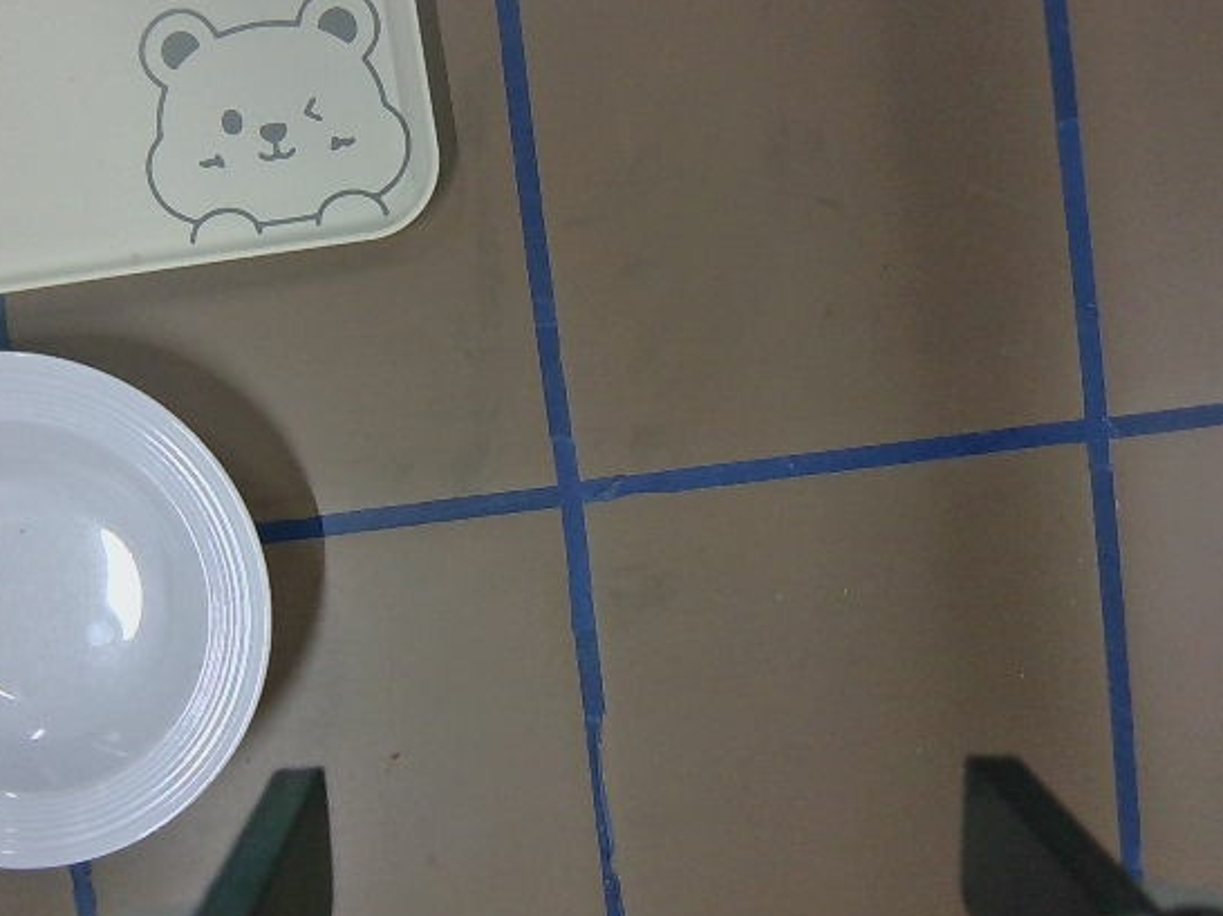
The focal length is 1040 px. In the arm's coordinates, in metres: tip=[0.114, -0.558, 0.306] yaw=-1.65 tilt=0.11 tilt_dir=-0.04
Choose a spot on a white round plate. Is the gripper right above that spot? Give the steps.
White round plate: pixel (57, 583)
Spot straight below the gripper: (596, 536)
Offset right in the picture ~ -0.244 m
Offset up in the picture ~ -0.015 m
Picture right, in the arm's axes = (cos(yaw), sin(yaw)) = (cos(-1.65), sin(-1.65)) = (-0.079, -0.997)
Picture up, in the arm's axes = (-sin(yaw), cos(yaw)) = (0.997, -0.079)
Move = offset right * picture right + offset up * picture up = -0.244 * (-0.079, -0.997) + (-0.015) * (0.997, -0.079) = (0.004, 0.244) m
Goal = tip + move = (0.114, -0.558) + (0.004, 0.244) = (0.118, -0.314) m
Distance to move = sqrt(0.004**2 + 0.244**2) = 0.244 m
Lined up (within 0.02 m)? 0.244 >= 0.02, so no
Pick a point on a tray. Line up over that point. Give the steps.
Tray: pixel (113, 72)
Spot straight below the gripper: (596, 536)
Offset right in the picture ~ -0.206 m
Offset up in the picture ~ 0.210 m
Picture right, in the arm's axes = (cos(yaw), sin(yaw)) = (cos(-1.65), sin(-1.65)) = (-0.079, -0.997)
Picture up, in the arm's axes = (-sin(yaw), cos(yaw)) = (0.997, -0.079)
Move = offset right * picture right + offset up * picture up = -0.206 * (-0.079, -0.997) + 0.210 * (0.997, -0.079) = (0.226, 0.189) m
Goal = tip + move = (0.114, -0.558) + (0.226, 0.189) = (0.340, -0.369) m
Distance to move = sqrt(0.226**2 + 0.189**2) = 0.295 m
Lined up before the move (within 0.02 m)? 0.295 >= 0.02, so no
